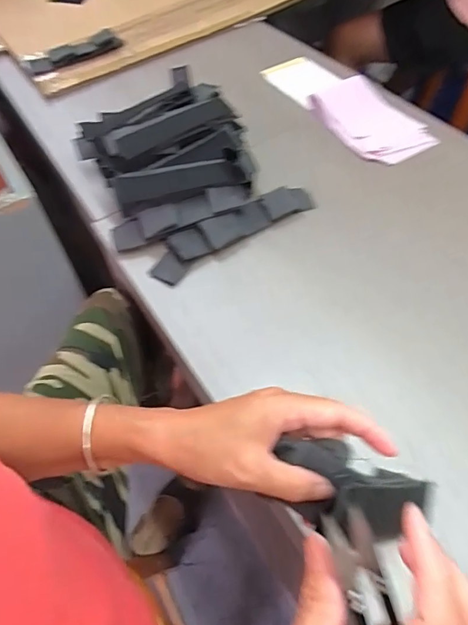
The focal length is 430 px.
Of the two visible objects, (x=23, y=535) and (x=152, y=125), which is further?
(x=152, y=125)

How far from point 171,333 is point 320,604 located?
14.62 inches

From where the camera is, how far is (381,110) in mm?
730

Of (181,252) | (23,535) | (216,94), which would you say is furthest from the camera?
(216,94)

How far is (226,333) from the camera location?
22.19 inches

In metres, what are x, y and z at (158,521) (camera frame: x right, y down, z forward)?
(-0.187, 0.495, 1.086)

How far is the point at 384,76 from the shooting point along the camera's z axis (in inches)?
54.57

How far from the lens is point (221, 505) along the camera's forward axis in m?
1.089

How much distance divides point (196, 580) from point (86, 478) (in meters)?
0.669

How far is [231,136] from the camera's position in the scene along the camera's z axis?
638mm

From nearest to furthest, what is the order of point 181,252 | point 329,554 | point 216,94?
point 329,554 → point 181,252 → point 216,94

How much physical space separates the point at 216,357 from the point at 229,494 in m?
0.657

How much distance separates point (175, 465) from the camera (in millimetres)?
279

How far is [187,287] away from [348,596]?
410mm

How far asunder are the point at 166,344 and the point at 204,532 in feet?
2.338

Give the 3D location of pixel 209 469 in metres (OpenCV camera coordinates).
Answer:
(-0.016, 0.093, 0.272)

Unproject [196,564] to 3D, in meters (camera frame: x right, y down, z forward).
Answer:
(-0.093, 0.571, 1.050)

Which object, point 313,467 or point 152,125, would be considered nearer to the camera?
point 313,467

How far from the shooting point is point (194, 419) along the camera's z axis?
28.7cm

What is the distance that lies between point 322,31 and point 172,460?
1518 mm

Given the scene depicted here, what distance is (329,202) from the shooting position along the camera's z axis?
63.9cm

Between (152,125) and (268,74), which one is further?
(268,74)

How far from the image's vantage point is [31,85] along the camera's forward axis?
842 mm
